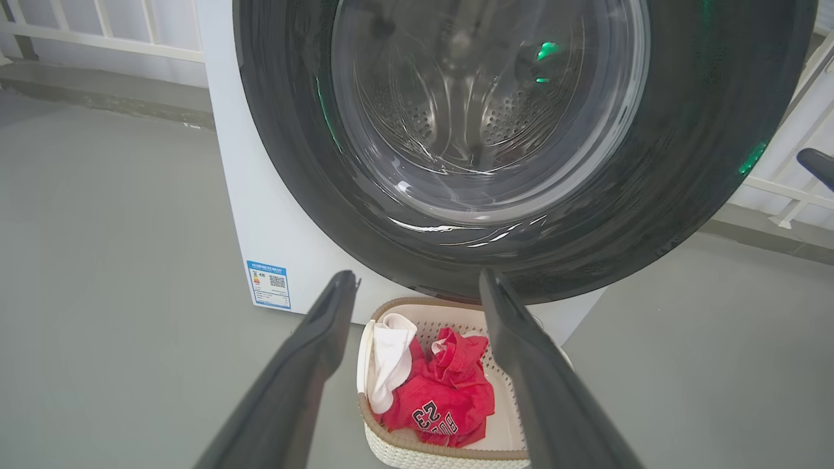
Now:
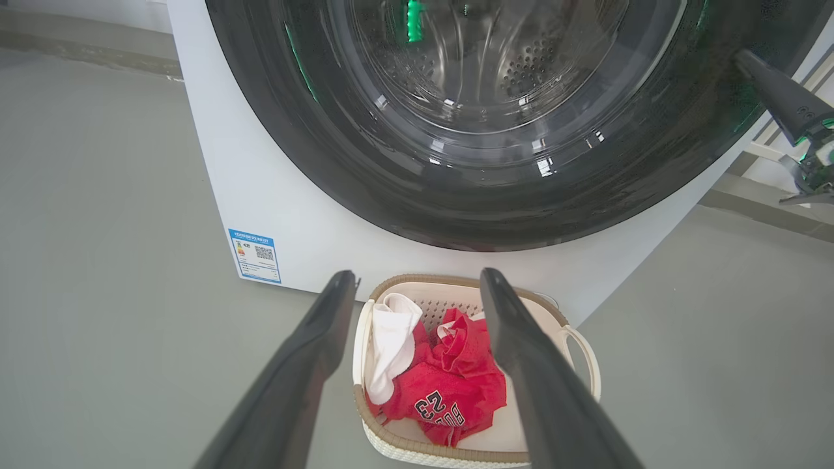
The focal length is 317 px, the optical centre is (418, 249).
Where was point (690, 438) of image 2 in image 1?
[677, 449]
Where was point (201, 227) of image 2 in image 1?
[218, 259]
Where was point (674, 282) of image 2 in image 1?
[659, 302]
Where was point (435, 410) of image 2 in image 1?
[431, 419]
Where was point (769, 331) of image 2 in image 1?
[755, 347]
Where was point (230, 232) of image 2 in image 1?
[248, 263]
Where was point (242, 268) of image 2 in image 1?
[256, 295]
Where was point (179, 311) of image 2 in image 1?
[199, 335]
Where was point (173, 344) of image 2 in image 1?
[194, 365]
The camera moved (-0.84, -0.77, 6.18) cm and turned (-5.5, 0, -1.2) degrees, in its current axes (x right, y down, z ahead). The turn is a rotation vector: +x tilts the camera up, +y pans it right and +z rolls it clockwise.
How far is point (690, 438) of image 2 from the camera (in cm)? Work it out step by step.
In image 1: (677, 449)
Lens distortion: too large to triangulate
Estimated depth ≈ 53.6 cm
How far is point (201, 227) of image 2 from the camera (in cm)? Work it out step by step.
In image 1: (218, 259)
Lens distortion: small
Corrected for the turn = (218, 259) rotated by (5.5, 0, 1.2) degrees = (218, 224)
Parallax in x = 218 - 201 = 17 px
Pixels from centre = 218 - 418 = -200 px
Depth = (focal length * move right - pixels from centre * move ahead) / parallax = (317 * (-0.84) - (-200) * 6.18) / 17 = (-266.28 - (-1236)) / 17 = 969.72 / 17 = 57.0 cm
